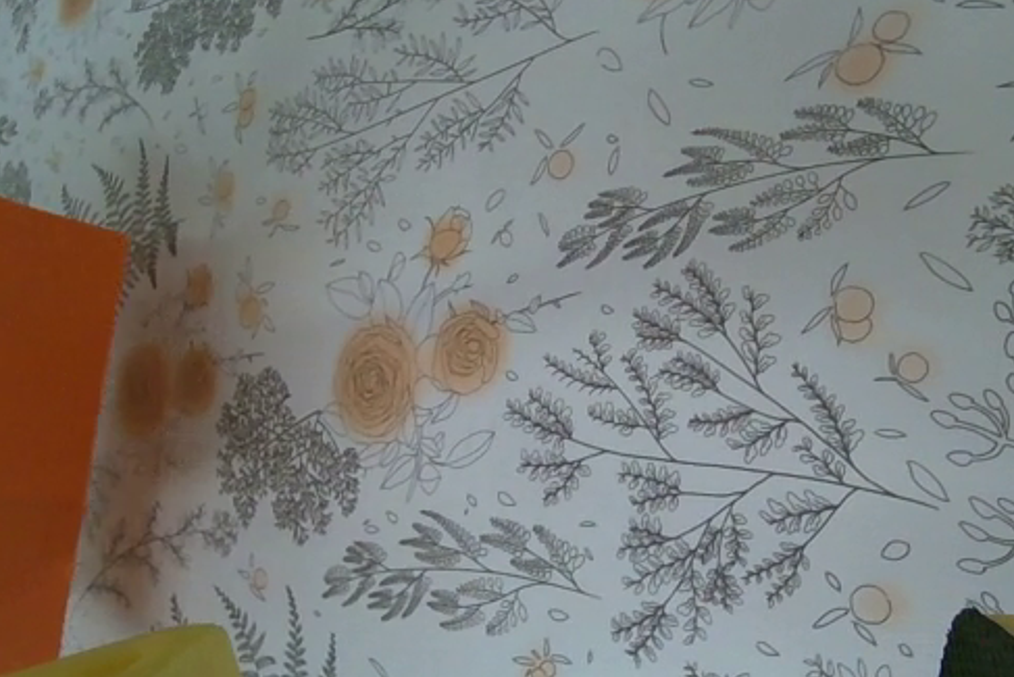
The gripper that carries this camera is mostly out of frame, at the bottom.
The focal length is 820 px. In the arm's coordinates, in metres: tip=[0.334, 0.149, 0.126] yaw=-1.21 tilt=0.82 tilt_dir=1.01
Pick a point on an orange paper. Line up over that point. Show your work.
Orange paper: at (19, 284)
Where the gripper would land: (863, 572)
Offset right in the picture ≈ -0.253 m
Offset up in the picture ≈ 0.094 m
Picture right, in the arm's axes = (cos(yaw), sin(yaw)) = (cos(-1.21), sin(-1.21)) = (0.353, -0.936)
Picture up, in the arm's axes = (-sin(yaw), cos(yaw)) = (0.936, 0.353)
Move = offset right × picture right + offset up × picture up = -0.253 × (0.353, -0.936) + 0.094 × (0.936, 0.353) = (-0.001, 0.270) m
Target = tip + move = (0.334, 0.149) + (-0.001, 0.270) = (0.333, 0.419) m
Length of the move = √((-0.001)² + 0.270²) = 0.270 m
Lined up already (within 0.02 m)? 0.270 ≥ 0.02, so no
